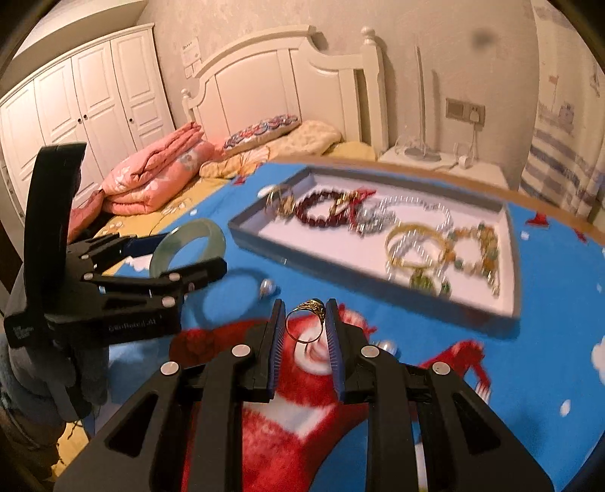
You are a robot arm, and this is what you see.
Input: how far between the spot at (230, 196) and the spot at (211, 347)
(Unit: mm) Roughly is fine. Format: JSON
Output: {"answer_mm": 272}
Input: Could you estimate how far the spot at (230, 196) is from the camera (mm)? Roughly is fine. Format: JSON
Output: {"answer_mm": 377}
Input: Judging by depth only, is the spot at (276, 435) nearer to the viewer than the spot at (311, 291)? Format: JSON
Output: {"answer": true}
